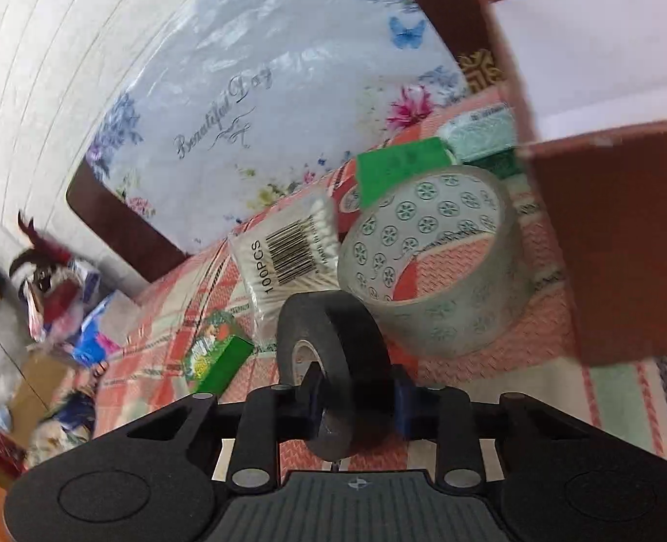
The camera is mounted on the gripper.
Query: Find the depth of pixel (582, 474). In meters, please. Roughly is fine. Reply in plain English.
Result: From where the picture was taken, pixel (582, 474) is about 0.05 meters away.
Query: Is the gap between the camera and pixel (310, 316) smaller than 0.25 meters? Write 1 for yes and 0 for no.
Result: 1
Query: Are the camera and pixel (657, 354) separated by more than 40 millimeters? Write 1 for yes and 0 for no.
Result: 1
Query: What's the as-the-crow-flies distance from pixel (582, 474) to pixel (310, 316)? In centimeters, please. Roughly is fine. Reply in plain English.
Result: Straight-line distance, pixel (582, 474) to pixel (310, 316): 10 centimeters.
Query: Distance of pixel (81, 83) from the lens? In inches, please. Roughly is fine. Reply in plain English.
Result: The camera sees pixel (81, 83) at a depth of 15 inches.
